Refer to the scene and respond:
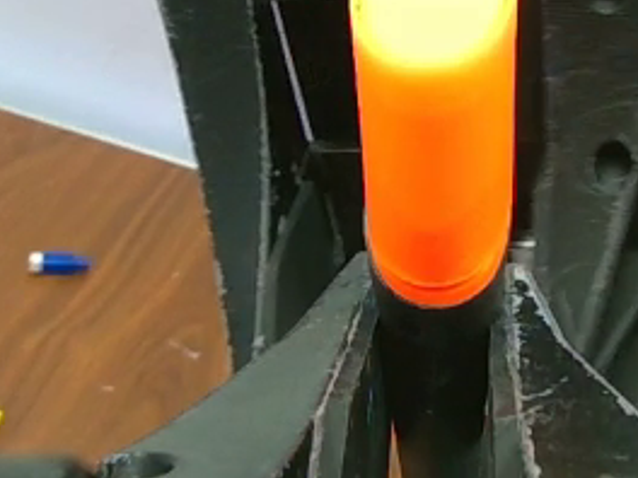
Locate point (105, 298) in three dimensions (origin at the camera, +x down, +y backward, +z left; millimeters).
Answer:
(40, -727, 150)

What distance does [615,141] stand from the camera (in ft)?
0.560

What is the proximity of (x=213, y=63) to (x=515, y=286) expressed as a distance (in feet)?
0.299

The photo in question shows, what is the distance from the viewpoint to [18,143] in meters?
0.866

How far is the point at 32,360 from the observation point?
0.665m

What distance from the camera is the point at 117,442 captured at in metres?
0.623

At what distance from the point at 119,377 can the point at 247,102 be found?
49.9 centimetres

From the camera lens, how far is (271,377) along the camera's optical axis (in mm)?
101

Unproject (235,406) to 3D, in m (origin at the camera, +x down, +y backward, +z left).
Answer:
(0.016, -0.094, 0.007)

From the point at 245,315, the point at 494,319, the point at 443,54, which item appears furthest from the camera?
the point at 245,315

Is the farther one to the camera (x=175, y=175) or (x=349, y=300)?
(x=175, y=175)

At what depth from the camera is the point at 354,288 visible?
0.433 feet

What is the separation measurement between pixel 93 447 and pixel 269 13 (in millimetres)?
470

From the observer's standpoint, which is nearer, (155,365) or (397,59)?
(397,59)

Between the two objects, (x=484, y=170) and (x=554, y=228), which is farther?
(x=554, y=228)

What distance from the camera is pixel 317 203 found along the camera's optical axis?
0.684 feet

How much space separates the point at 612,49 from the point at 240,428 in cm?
11.0

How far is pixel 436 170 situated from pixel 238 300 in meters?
0.109

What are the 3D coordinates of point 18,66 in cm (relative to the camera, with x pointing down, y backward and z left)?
(-16.9, -96.0, 28.7)

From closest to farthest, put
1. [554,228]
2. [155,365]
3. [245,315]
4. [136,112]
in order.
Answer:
[554,228] < [245,315] < [155,365] < [136,112]

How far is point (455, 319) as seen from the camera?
0.373 feet

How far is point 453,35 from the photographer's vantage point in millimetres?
83
